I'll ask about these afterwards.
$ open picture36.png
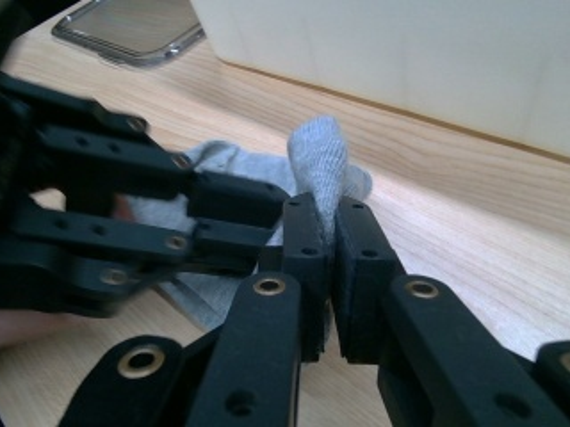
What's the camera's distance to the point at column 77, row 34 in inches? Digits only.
14.9
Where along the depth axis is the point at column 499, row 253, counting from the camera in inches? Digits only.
5.8
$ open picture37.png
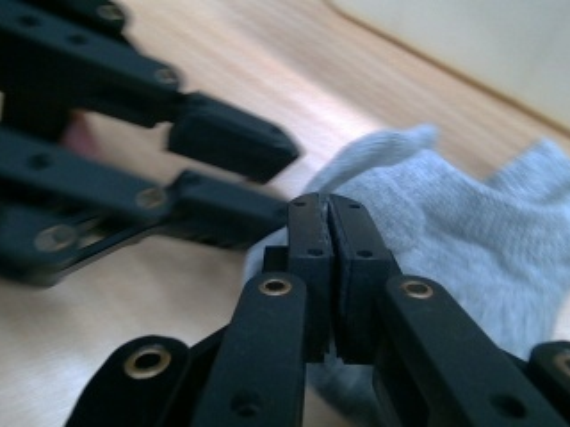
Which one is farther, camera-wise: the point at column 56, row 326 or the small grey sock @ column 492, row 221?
point at column 56, row 326
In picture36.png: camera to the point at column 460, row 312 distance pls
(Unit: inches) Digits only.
2.4
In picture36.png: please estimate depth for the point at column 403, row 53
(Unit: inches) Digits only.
6.9
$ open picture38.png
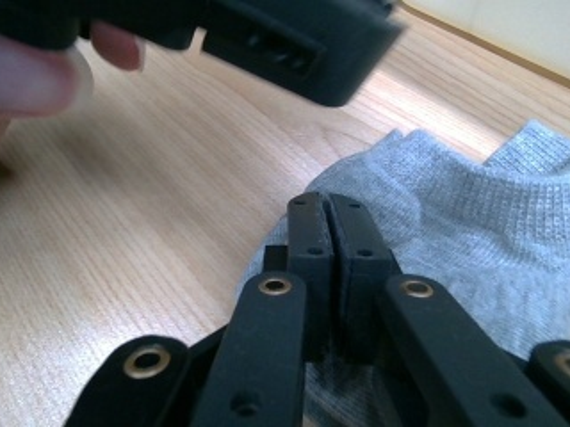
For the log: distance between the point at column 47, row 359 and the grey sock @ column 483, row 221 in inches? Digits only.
4.9
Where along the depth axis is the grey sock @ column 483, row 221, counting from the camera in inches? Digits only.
3.9
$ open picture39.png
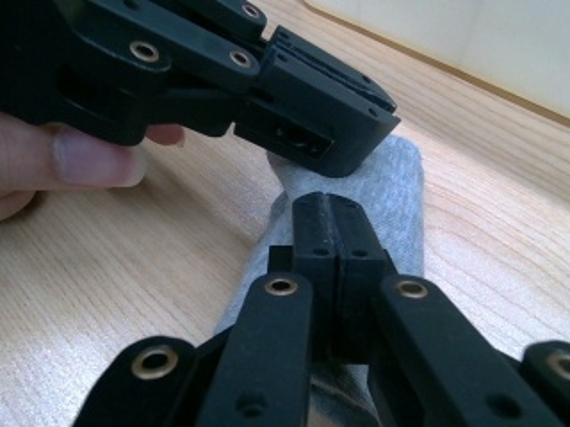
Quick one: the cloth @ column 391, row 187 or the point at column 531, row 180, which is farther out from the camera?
point at column 531, row 180
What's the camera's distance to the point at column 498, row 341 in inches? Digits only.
4.4
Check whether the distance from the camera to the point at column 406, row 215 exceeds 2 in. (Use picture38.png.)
yes
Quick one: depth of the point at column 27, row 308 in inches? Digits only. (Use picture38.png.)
4.7
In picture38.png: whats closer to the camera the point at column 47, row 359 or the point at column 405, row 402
point at column 405, row 402
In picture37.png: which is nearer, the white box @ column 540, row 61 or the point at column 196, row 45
white box @ column 540, row 61
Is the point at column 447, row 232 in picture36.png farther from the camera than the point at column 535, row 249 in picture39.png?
yes
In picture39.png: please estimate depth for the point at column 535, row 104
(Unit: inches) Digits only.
6.4
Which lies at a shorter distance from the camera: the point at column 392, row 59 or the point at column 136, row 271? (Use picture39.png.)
point at column 136, row 271
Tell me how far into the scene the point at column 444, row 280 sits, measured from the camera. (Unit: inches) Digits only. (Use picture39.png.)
4.9
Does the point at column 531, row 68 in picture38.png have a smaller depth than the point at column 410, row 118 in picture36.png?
yes
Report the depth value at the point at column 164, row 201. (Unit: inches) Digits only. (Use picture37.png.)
3.9
